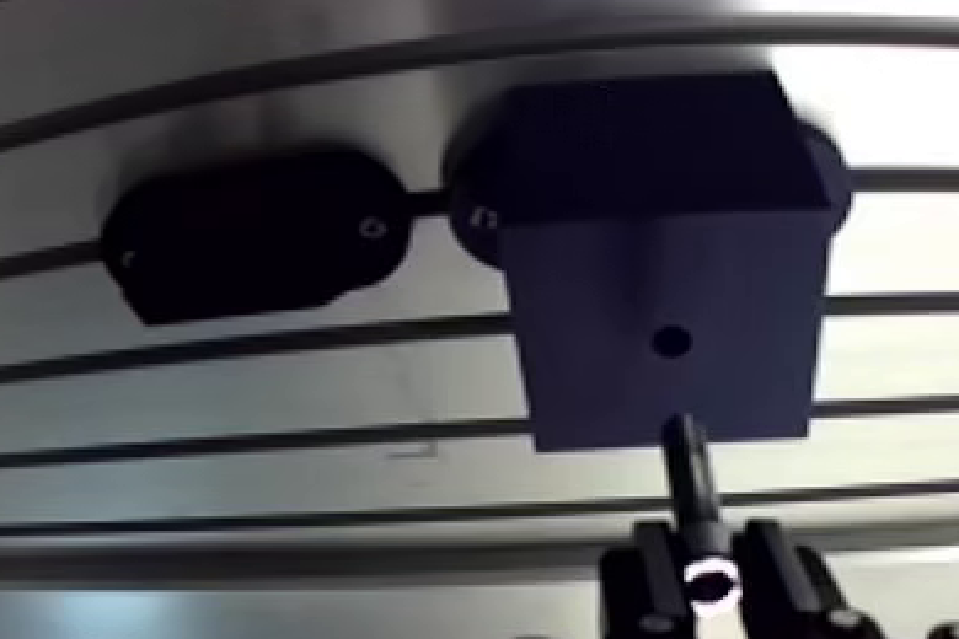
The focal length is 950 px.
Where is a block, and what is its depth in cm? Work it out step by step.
Position in the image: (660, 237)
Endpoints: (497, 269), (828, 250)
Size in the image = √((828 - 497)² + (269 - 250)²) = 332 px
True size ≈ 7.5 cm
Depth = focal length · true size / size in the image = 950 · 7.5 / 332 = 21.5 cm
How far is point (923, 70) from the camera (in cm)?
23.5
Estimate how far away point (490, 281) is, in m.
0.30
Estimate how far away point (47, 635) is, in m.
0.46
